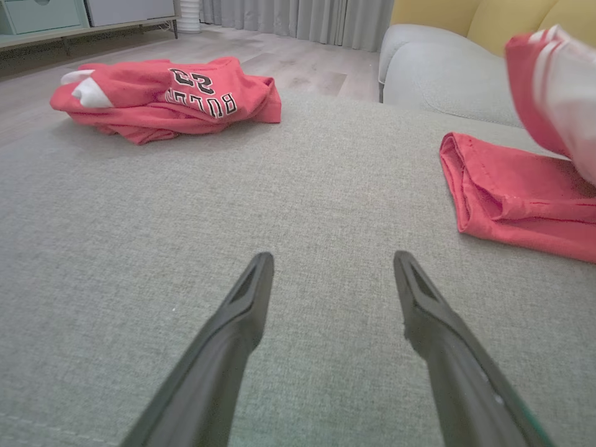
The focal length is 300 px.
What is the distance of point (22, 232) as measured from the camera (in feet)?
0.63

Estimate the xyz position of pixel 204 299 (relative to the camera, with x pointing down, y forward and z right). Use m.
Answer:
(0.039, 0.160, -0.047)

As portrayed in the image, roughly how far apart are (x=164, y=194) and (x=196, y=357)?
171mm

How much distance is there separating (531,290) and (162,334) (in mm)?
202

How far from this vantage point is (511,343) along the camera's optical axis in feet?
0.47

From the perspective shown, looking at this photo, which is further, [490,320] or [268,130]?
[268,130]

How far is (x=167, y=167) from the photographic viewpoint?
0.793ft

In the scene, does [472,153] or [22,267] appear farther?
[472,153]

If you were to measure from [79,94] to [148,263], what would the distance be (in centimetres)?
16.2

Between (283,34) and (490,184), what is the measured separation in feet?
12.47

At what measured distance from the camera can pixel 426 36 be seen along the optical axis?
4.974 ft

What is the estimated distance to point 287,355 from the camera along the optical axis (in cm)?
14.0

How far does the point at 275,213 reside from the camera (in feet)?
0.67

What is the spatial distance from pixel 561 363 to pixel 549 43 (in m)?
0.20

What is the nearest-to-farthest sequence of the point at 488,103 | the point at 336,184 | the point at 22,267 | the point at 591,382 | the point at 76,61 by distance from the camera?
1. the point at 591,382
2. the point at 22,267
3. the point at 336,184
4. the point at 488,103
5. the point at 76,61

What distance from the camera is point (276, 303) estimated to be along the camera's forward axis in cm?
15.8

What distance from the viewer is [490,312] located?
0.504 feet

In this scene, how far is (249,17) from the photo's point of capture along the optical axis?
3.39 meters

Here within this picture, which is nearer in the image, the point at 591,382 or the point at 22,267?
the point at 591,382

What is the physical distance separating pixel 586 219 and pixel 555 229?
0.084 feet

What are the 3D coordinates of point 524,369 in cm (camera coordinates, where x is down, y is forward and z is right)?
(7.2, 13.3, 11.1)

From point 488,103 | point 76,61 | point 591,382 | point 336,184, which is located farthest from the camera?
point 76,61

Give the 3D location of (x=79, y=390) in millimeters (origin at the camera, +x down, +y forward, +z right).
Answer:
(70, 131, -92)
